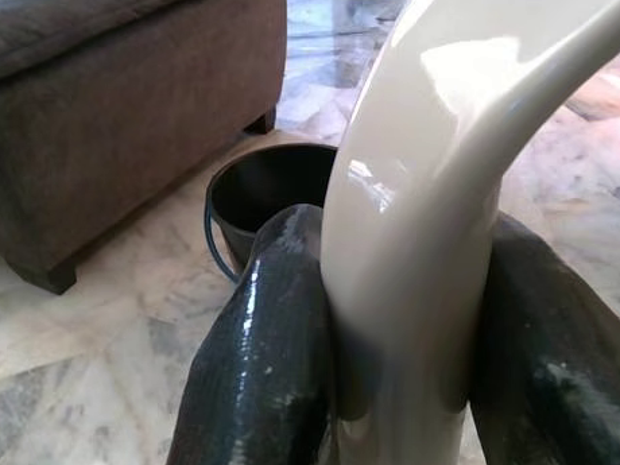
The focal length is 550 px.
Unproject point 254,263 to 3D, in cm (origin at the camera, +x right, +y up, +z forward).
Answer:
(-0.8, -0.4, 7.5)

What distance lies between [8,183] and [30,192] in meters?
0.03

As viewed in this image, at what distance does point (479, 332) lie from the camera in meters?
0.07

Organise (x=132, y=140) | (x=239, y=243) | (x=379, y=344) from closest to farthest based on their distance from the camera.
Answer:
(x=379, y=344) < (x=239, y=243) < (x=132, y=140)

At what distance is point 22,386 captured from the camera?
2.965ft

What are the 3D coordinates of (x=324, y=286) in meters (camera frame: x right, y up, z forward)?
(0.002, -0.007, 0.068)

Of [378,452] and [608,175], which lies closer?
[378,452]

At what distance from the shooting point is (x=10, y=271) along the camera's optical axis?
1124 mm

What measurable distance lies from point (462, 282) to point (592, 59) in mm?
30

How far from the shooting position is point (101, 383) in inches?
35.26

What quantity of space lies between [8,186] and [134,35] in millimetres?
331

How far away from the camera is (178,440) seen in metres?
0.06

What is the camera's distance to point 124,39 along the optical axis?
94.3 centimetres

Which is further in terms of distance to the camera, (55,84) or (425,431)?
(55,84)

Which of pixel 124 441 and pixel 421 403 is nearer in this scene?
pixel 421 403

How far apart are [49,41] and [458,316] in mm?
939

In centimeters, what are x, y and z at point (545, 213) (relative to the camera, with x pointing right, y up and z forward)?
(50.4, 4.0, 113.9)

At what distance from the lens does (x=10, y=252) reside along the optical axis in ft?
3.30

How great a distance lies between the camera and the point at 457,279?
0.06 m

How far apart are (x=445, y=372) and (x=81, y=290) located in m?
1.09

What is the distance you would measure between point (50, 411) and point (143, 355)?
6.27 inches

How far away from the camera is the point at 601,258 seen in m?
1.02

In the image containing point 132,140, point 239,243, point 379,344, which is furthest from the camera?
point 132,140
